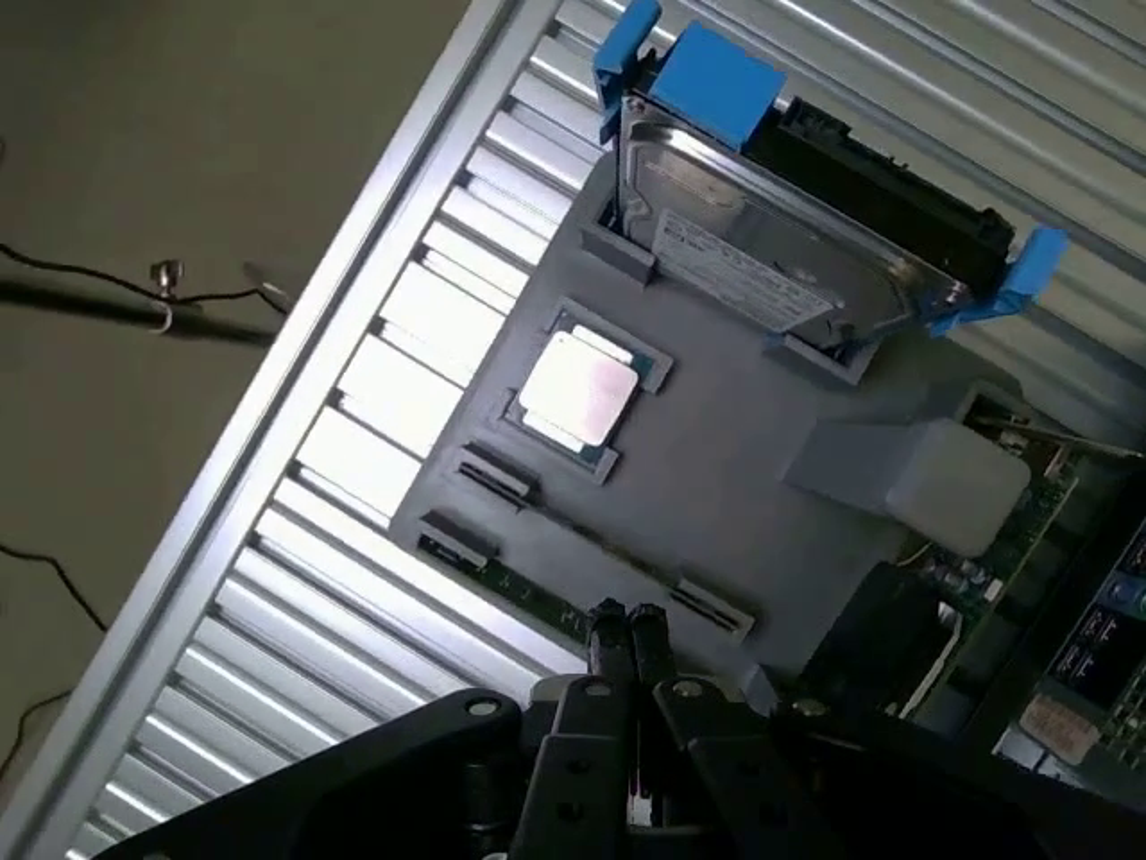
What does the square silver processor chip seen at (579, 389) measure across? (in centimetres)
It measures about 4.2 cm.
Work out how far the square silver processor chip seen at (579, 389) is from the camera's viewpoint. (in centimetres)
30.2 cm or so.
